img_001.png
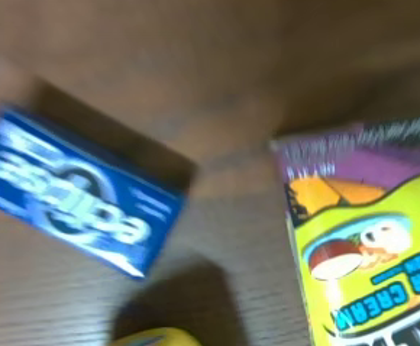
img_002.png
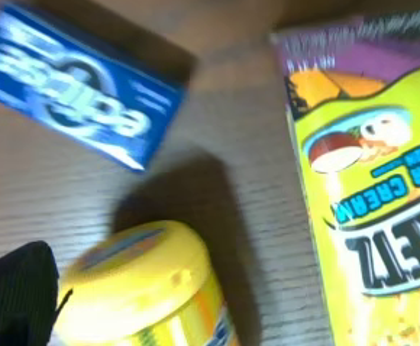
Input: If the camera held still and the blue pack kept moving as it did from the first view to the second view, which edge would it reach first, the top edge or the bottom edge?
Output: the top edge
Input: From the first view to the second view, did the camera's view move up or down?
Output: down
